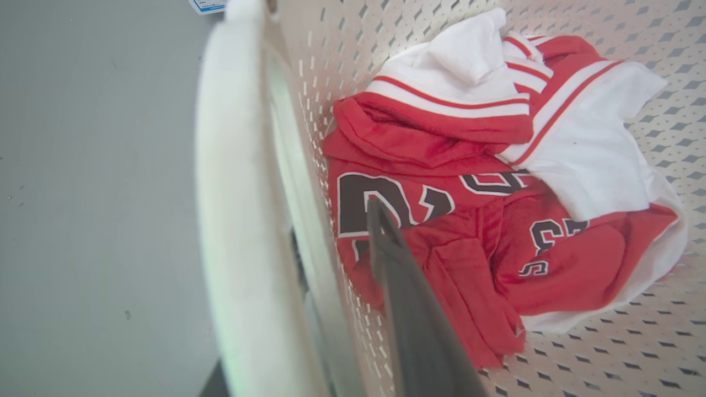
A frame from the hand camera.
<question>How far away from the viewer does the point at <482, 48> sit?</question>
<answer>approx. 19.2 centimetres</answer>
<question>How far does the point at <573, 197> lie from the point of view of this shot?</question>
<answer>approx. 19.7 centimetres</answer>
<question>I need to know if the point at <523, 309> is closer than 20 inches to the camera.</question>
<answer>yep</answer>
